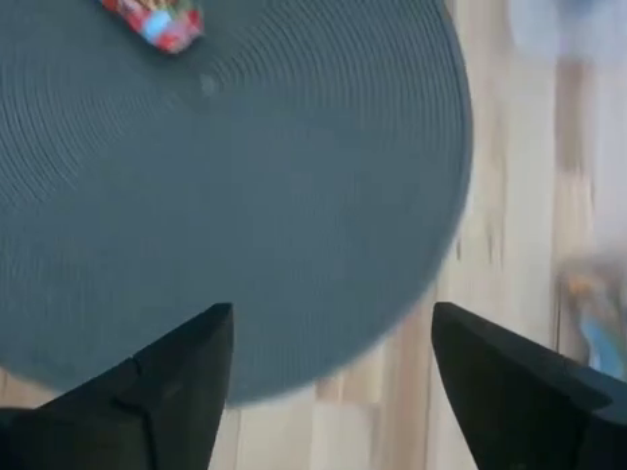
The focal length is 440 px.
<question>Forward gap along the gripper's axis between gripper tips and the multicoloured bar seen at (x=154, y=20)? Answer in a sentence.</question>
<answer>Moving straight along its axis, the tool tip reaches the level of the multicoloured bar seen at (x=154, y=20) after 6.7 inches.</answer>
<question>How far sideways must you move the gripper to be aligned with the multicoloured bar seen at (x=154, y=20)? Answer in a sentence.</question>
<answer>The lateral move that lines the hand up with the multicoloured bar seen at (x=154, y=20) is 3.4 inches left.</answer>
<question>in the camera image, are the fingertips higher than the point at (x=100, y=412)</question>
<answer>Yes.</answer>
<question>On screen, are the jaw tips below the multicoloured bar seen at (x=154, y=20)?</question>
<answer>Yes.</answer>
